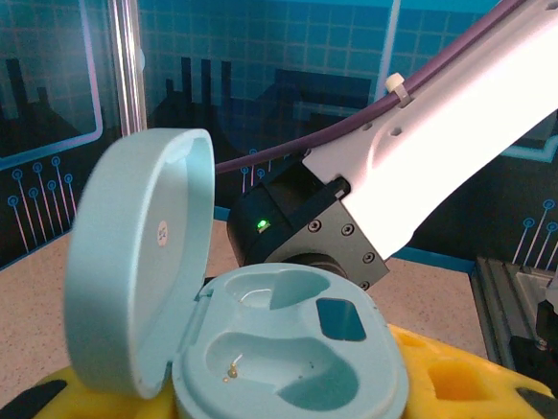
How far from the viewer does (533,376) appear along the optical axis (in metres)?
0.428

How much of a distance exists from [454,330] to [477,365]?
512 millimetres

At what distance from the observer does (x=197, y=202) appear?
9.3 centimetres

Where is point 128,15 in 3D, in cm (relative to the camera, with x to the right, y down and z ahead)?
(-28.2, -36.4, 69.8)

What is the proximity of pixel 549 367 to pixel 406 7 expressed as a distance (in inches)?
20.70

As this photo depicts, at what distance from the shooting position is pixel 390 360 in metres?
0.061

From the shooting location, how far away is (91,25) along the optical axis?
0.664 m

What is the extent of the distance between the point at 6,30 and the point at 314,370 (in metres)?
0.679

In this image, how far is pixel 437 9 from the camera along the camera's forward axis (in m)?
0.559

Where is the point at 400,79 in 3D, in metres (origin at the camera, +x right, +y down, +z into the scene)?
(0.061, -0.066, 0.187)

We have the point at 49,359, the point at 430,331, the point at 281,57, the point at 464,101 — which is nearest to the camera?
the point at 464,101

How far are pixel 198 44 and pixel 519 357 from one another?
0.710m

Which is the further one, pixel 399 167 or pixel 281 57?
pixel 281 57

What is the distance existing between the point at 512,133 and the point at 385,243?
8.4 cm

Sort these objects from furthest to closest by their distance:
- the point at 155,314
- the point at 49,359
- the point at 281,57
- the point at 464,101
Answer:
the point at 281,57, the point at 49,359, the point at 464,101, the point at 155,314

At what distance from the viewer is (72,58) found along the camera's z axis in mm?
643

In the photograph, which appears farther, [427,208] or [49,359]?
[49,359]

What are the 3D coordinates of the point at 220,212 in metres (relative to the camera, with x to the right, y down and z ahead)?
(-0.125, 0.006, 0.808)

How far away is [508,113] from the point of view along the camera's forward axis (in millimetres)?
178

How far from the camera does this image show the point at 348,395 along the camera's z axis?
56 millimetres

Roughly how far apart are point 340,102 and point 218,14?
10.60 inches

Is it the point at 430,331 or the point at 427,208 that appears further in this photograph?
the point at 430,331

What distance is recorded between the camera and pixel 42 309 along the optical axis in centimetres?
50.1
